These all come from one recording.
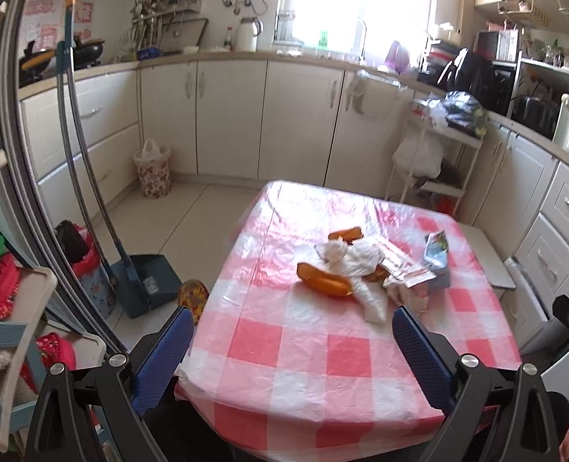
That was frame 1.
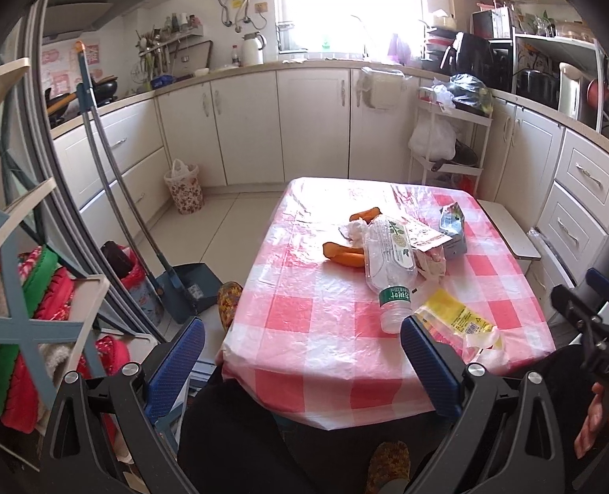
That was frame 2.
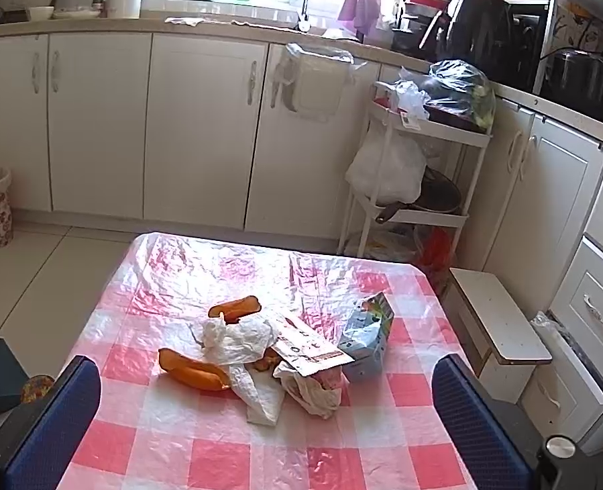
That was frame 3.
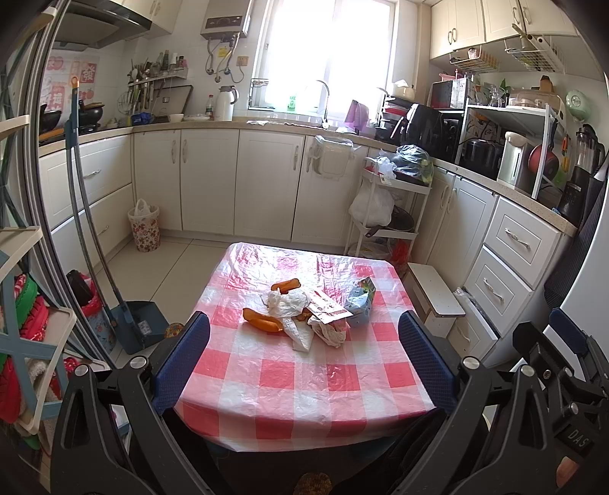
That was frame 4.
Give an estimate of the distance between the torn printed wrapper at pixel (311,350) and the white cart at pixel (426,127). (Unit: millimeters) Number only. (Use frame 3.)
851
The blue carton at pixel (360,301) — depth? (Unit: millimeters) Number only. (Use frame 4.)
465
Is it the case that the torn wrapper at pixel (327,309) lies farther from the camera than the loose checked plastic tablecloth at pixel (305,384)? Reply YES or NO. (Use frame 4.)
YES
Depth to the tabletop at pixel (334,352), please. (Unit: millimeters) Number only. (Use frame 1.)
264
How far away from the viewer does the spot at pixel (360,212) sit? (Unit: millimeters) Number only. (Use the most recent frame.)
1205
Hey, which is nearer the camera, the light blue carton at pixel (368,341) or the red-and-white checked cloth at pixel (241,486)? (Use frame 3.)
red-and-white checked cloth
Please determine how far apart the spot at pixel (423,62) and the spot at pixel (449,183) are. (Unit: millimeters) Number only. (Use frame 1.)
971
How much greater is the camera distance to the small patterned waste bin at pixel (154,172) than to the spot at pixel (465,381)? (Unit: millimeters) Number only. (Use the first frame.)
1158
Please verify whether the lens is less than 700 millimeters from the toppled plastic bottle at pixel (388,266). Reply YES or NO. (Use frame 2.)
YES
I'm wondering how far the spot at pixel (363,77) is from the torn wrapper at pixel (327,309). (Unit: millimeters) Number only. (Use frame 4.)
1903
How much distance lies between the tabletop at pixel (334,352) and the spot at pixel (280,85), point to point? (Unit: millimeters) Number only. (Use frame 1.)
1188
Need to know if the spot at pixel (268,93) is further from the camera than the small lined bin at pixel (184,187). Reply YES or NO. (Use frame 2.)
NO
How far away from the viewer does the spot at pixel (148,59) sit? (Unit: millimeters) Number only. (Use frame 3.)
1163
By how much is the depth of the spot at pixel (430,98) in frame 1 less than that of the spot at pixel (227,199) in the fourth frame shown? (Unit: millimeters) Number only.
521
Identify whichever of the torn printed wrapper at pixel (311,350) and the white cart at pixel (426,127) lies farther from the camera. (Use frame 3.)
white cart
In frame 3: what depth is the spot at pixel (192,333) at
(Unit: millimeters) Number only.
488
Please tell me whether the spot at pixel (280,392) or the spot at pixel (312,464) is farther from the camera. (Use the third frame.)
spot at pixel (280,392)
